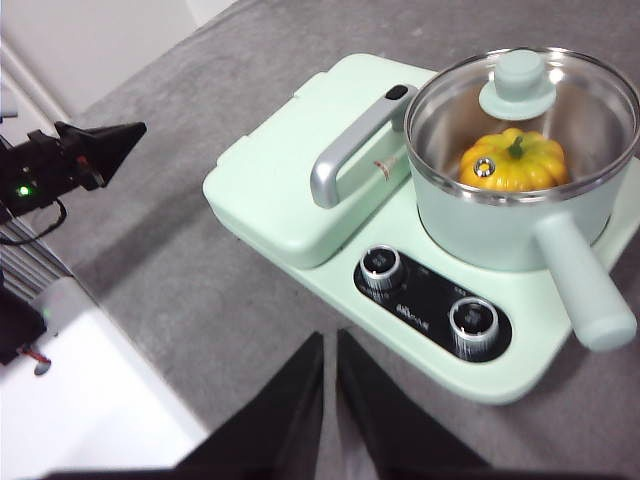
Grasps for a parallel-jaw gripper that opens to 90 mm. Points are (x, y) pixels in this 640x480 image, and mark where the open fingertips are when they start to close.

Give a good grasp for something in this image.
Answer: [[435, 326], [515, 330]]

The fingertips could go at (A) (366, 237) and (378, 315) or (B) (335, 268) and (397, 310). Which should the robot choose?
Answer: A

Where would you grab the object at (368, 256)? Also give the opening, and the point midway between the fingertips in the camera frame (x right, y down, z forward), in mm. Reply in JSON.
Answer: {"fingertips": [[376, 238], [394, 308]], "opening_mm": 72, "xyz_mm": [47, 27, 375]}

